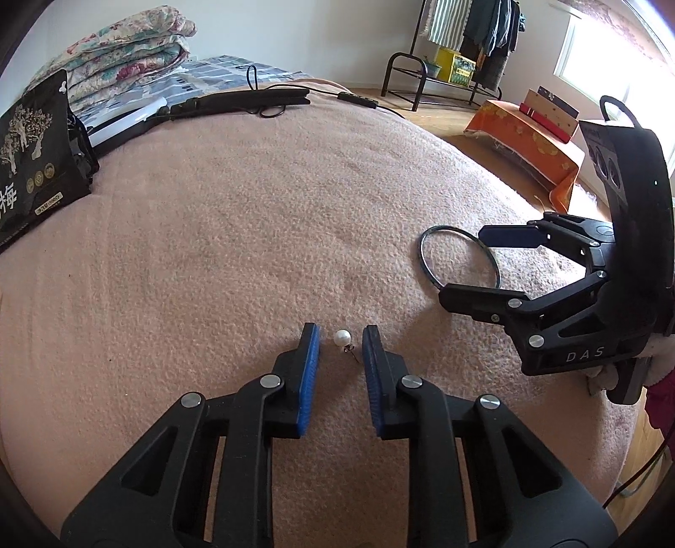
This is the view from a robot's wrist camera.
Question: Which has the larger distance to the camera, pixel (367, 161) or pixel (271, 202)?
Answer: pixel (367, 161)

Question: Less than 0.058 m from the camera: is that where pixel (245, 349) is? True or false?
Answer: false

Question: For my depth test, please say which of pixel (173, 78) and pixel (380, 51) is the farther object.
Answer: pixel (380, 51)

